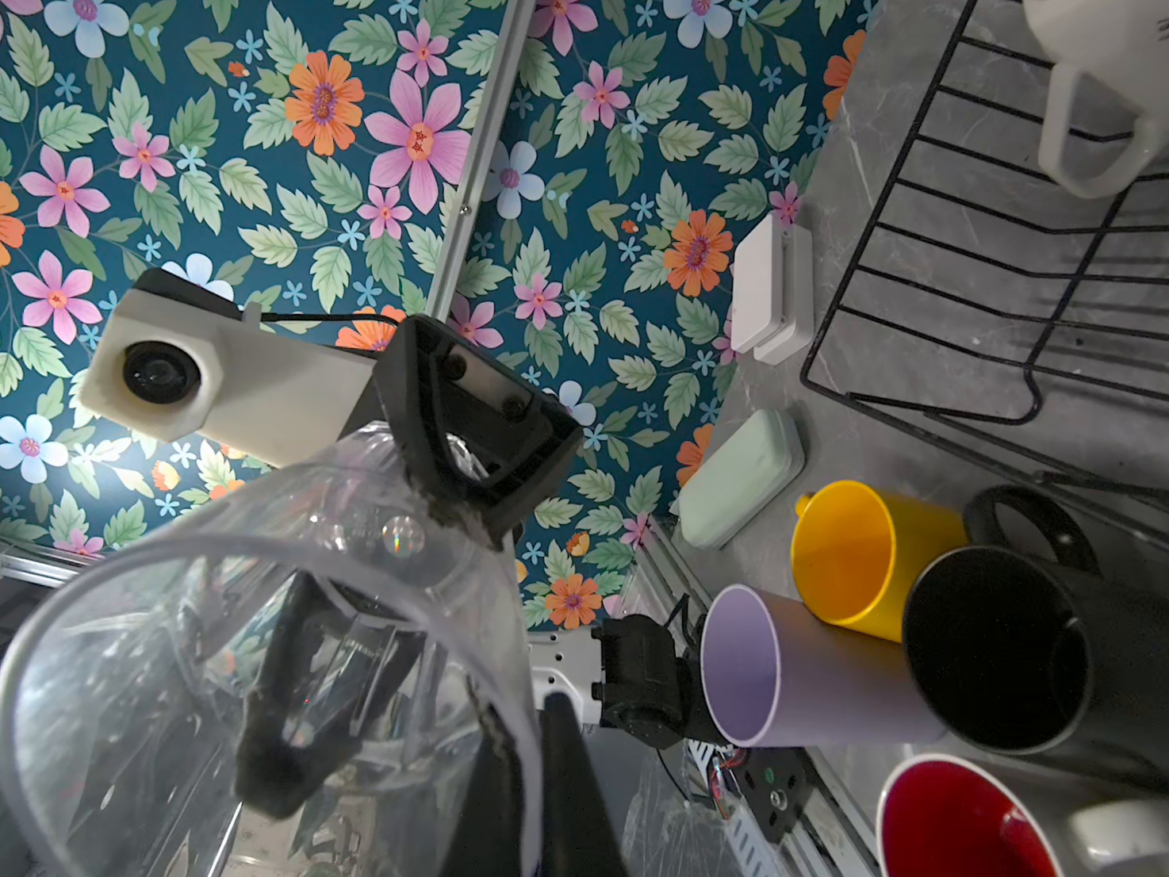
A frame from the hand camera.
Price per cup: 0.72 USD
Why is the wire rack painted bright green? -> The wire rack is black, not green.
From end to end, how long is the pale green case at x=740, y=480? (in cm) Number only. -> 17.2
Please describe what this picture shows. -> The picture shows a clear container held close to the camera beside robotic equipment, with several cups, a wire rack and small pale objects on a grey surface next to a floral-patterned backdrop.
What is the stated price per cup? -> The stated price per cup is 0.72 USD.
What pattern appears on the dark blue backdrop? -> It bears a pattern of colourful flowers and green leaves.
